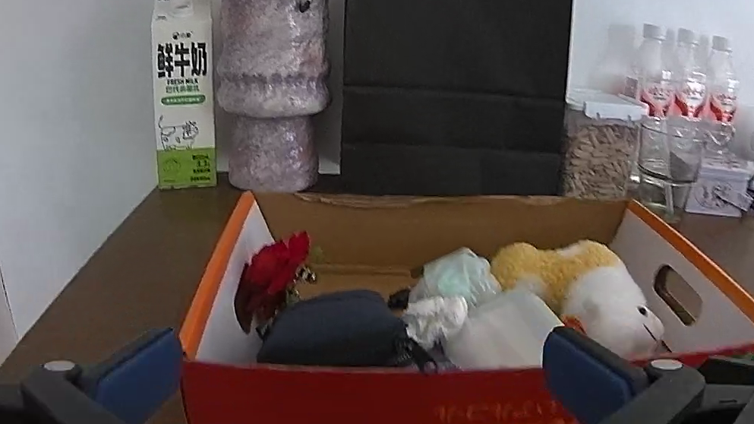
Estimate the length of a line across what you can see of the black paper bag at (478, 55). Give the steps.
Actual span ≈ 25.1 cm
Endpoints: (344, 50), (567, 59)
Span in the image = √((567 − 344)² + (59 − 50)²) = 223 px
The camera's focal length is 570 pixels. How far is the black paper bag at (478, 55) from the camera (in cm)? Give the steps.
Depth = focal length × actual span ÷ span in the image = 570 × 25.1 ÷ 223 = 64.2 cm
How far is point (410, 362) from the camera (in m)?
0.248
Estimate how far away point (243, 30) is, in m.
0.593
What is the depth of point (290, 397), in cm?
23.9
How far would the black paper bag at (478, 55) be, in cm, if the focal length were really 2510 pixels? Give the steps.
Depth = focal length × actual span ÷ span in the image = 2510 × 25.1 ÷ 223 = 282.5 cm
